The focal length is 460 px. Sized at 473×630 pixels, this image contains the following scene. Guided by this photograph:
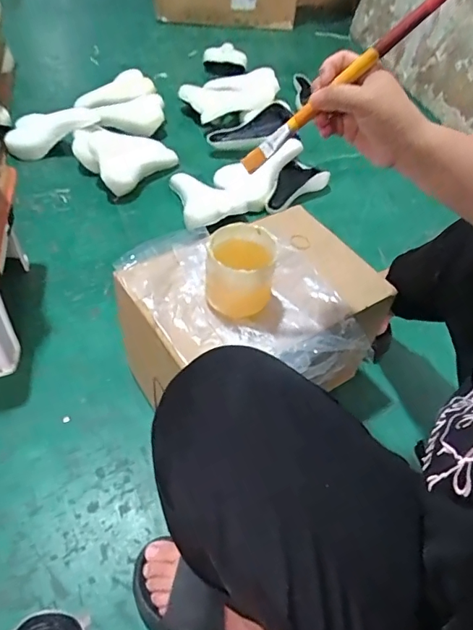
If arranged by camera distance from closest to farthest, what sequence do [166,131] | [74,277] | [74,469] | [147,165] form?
[74,469], [74,277], [147,165], [166,131]

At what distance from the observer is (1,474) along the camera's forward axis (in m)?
0.703

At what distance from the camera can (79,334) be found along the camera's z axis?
2.913 ft

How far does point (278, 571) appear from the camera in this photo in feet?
0.992

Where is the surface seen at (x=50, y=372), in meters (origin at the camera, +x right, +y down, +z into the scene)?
(-0.335, 0.104, 0.830)

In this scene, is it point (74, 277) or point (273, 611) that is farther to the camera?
point (74, 277)

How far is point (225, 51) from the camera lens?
1.817 metres

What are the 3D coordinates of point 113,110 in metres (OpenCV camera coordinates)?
(-0.371, -0.617, 1.385)

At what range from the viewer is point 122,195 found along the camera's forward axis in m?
1.205

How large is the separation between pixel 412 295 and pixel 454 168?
27.1 cm

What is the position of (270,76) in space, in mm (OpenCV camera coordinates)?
(121, -836, 1614)

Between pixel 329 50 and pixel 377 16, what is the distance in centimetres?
28.8

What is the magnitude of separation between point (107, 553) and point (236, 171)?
93.2cm

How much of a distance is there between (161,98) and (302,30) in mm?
1153

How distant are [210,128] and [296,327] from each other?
999mm

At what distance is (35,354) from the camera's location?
843 mm

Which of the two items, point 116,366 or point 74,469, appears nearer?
point 74,469

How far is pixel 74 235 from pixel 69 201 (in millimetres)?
148

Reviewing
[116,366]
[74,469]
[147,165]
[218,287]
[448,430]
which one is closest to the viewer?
[448,430]

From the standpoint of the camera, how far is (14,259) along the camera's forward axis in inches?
39.50

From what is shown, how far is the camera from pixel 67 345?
34.30 inches

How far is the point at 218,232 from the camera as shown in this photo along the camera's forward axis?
0.615 meters

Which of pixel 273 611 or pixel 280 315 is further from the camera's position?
pixel 280 315
